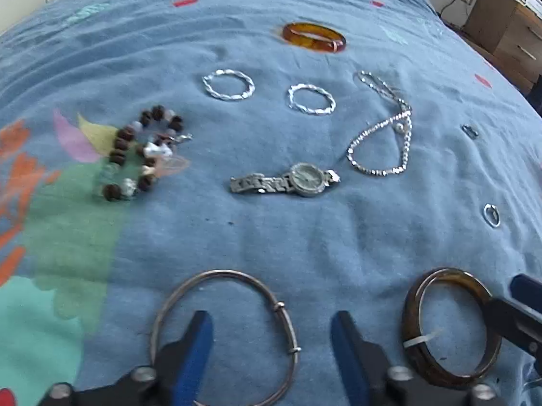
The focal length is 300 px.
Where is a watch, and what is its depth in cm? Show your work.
Position in the image: (304, 179)
Endpoints: (241, 176), (339, 181)
Size in pixels = √((339 − 241)² + (181 − 176)²) = 98 px
Real size ≈ 6.2 cm
Depth = focal length × real size ÷ size in pixels = 300 × 6.2 ÷ 98 = 19.0 cm
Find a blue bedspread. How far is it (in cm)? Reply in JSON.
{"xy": [26, 284], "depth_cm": 11.9}
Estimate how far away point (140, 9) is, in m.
0.292
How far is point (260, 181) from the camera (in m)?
0.171
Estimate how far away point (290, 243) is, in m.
0.157
